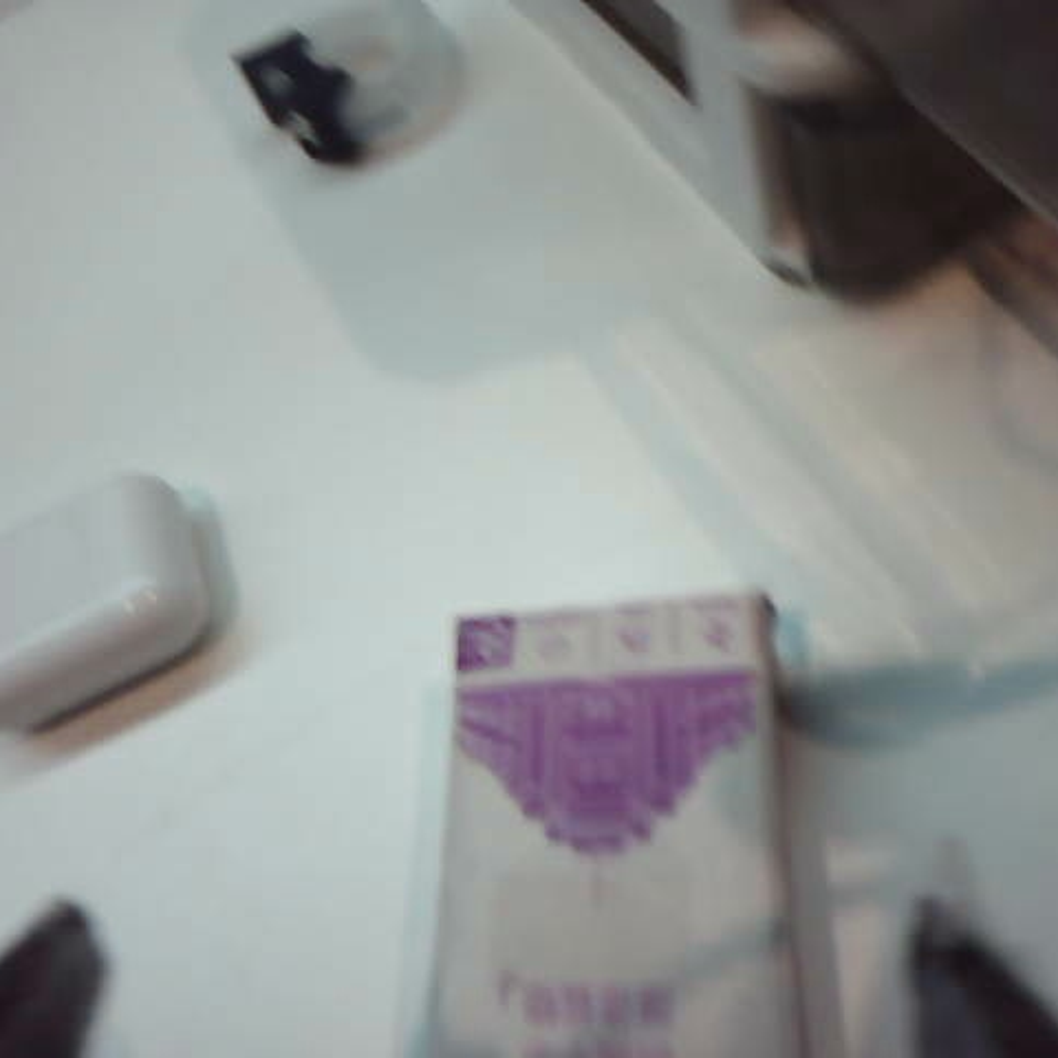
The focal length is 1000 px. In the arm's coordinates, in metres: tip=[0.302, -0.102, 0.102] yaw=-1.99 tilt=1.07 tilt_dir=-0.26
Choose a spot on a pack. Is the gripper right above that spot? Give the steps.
Pack: pixel (622, 862)
Spot straight below the gripper: (620, 995)
Offset right in the picture ≈ 0.000 m
Offset up in the picture ≈ 0.017 m
Picture right, in the arm's axes = (cos(yaw), sin(yaw)) = (cos(-1.99), sin(-1.99)) = (-0.407, -0.913)
Picture up, in the arm's axes = (-sin(yaw), cos(yaw)) = (0.913, -0.407)
Move = offset right × picture right + offset up × picture up = 0.000 × (-0.407, -0.913) + 0.017 × (0.913, -0.407) = (0.016, -0.007) m
Goal = tip + move = (0.302, -0.102) + (0.016, -0.007) = (0.318, -0.109) m
Distance to move = √(0.016² + (-0.007)²) = 0.017 m
Lined up (within 0.02 m)? 0.017 < 0.02, so yes
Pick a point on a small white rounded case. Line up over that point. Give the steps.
Small white rounded case: pixel (80, 598)
Spot straight below the gripper: (620, 995)
Offset right in the picture ≈ -0.111 m
Offset up in the picture ≈ 0.073 m
Picture right, in the arm's axes = (cos(yaw), sin(yaw)) = (cos(-1.99), sin(-1.99)) = (-0.407, -0.913)
Picture up, in the arm's axes = (-sin(yaw), cos(yaw)) = (0.913, -0.407)
Move = offset right × picture right + offset up × picture up = -0.111 × (-0.407, -0.913) + 0.073 × (0.913, -0.407) = (0.112, 0.072) m
Goal = tip + move = (0.302, -0.102) + (0.112, 0.072) = (0.414, -0.030) m
Distance to move = √(0.112² + 0.072²) = 0.133 m
Already lined up (within 0.02 m)? 0.133 ≥ 0.02, so no
